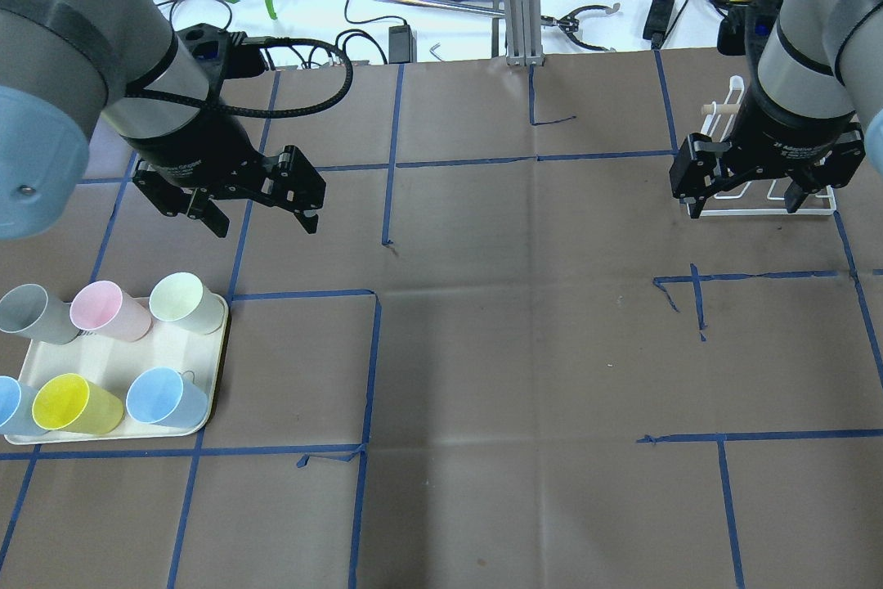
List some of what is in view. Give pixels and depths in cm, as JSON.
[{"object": "metal grabber tool", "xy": [569, 23], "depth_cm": 120.4}, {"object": "pink cup", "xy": [100, 306], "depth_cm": 86.4}, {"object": "cream plastic tray", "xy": [162, 384], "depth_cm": 80.2}, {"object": "black power adapter", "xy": [401, 39], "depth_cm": 121.6}, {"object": "yellow cup", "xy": [69, 402], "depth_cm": 80.7}, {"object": "aluminium frame post", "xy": [524, 47], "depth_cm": 103.3}]
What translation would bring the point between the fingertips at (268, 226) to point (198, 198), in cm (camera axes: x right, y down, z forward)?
-2.9, -1.6, -7.2
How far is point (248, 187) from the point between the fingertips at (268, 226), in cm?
8.7
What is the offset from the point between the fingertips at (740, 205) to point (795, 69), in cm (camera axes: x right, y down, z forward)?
-4.1, -5.4, -19.8
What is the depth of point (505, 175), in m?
0.972
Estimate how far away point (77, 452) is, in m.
0.816
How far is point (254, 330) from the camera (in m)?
0.876
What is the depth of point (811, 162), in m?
0.432
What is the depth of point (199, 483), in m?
0.791
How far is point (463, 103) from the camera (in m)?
1.041
